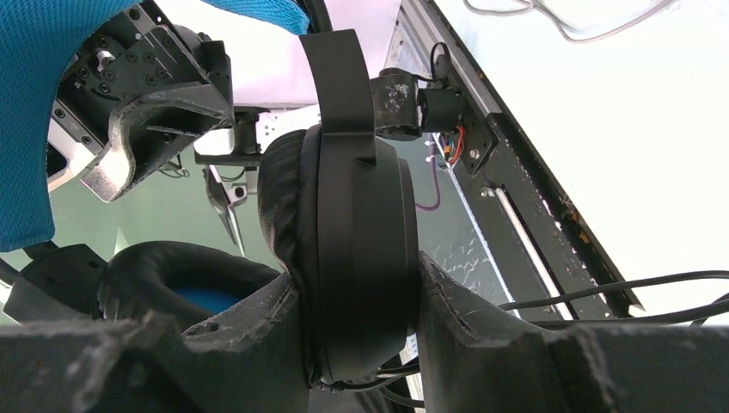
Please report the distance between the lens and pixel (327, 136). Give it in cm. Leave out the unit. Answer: 12.2
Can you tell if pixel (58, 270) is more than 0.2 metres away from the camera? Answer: No
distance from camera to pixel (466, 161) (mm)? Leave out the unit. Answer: 531
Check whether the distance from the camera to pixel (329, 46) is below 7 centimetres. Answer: No
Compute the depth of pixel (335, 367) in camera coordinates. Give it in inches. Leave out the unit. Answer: 4.5
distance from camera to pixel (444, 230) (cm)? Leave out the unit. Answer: 61.0
